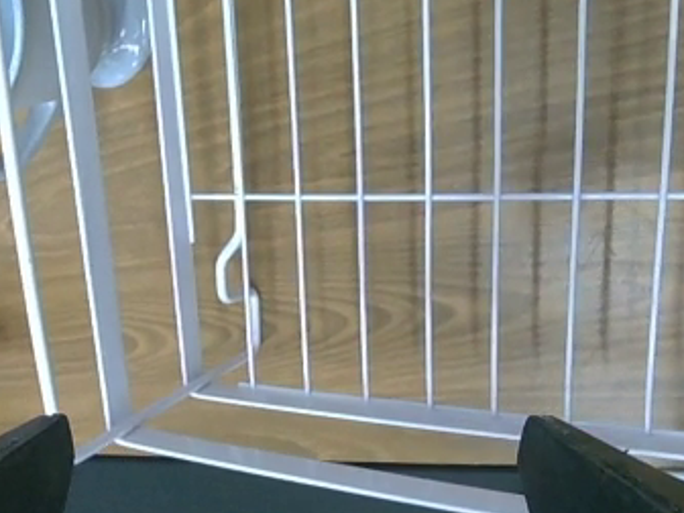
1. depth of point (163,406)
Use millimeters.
Approximately 319 mm.
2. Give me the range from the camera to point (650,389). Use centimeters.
Approximately 29.6 cm.
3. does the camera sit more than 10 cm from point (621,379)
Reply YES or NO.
YES.
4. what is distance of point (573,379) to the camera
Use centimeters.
Approximately 32.9 cm.
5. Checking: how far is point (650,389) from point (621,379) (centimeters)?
Approximately 2.4 cm.
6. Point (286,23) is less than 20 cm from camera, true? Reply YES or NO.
NO.
